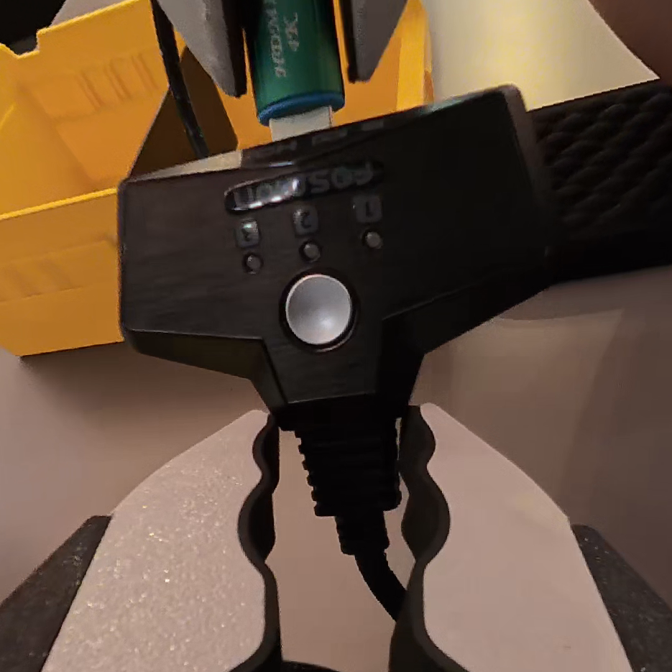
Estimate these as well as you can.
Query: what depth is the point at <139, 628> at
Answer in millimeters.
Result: 68 millimeters
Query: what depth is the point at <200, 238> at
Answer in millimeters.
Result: 130 millimeters
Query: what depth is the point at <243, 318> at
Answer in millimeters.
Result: 127 millimeters
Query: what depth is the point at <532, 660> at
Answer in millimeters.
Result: 64 millimeters
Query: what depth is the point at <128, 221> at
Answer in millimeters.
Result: 136 millimeters
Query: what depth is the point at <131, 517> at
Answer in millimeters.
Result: 89 millimeters
